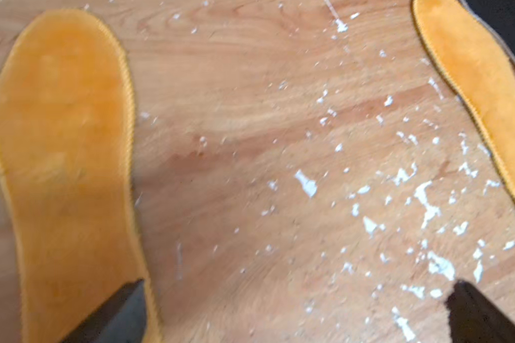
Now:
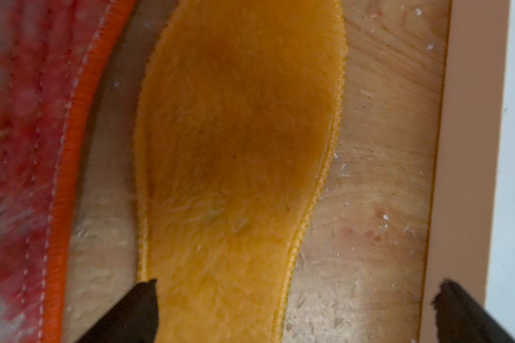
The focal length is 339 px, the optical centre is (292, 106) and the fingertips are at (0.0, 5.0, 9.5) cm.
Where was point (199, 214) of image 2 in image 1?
[45, 177]
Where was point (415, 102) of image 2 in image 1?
[196, 64]
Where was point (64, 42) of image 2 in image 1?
out of view
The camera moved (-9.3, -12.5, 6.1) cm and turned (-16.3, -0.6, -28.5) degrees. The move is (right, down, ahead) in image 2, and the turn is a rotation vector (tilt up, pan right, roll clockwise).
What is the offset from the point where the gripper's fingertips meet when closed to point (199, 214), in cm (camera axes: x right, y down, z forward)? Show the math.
Same point in image 1: (45, 177)
Lens distortion: small
Without the rotation = (45, 177) rotated by (16.3, 0.6, 28.5) degrees = (62, -45)
Shift in y = -45 − 214 = -259 px
Pixels from centre = -45 − 106 = -151 px
Depth = (focal length × move down − pixels from centre × move ahead) ÷ shift = (339 × (-12.5) − (-151) × 6.1) ÷ (-259) = (-4237.5 − (-921.1)) ÷ (-259) = -3316.4 ÷ (-259) = 12.8 cm
Right of the camera ≈ -3.5 cm
Down from the camera ≈ 3.8 cm
From the fingertips = (right, down, depth) − fingertips = (-3.5, 3.8, 12.8) − (0.0, 5.0, 9.5) = (-3.5, -1.2, 3.3) cm
If I closed now, would that point be between the fingertips? no
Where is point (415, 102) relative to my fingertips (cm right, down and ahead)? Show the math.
Same point in image 1: (196, 64)
Lens distortion: small
Without the rotation = (196, 64) rotated by (16.3, 0.6, 28.5) degrees = (250, -82)
Shift in y = -82 − 102 = -184 px
Pixels from centre = -82 − 106 = -188 px
Depth = (focal length × move down − pixels from centre × move ahead) ÷ shift = (339 × (-12.5) − (-188) × 6.1) ÷ (-184) = (-4237.5 − (-1146.8)) ÷ (-184) = -3090.7 ÷ (-184) = 16.8 cm
Right of the camera = (x − centre x) × depth ÷ focal length = (415 − 292) × 16.8 ÷ 339 = 6.1 cm
Down from the camera = (y − centre y) × depth ÷ focal length = (102 − 106) × 16.8 ÷ 339 = -0.2 cm
From the fingertips = (right, down, depth) − fingertips = (6.1, -0.2, 16.8) − (0.0, 5.0, 9.5) = (6.1, -5.2, 7.3) cm
If I closed now, would that point be between the fingertips? no
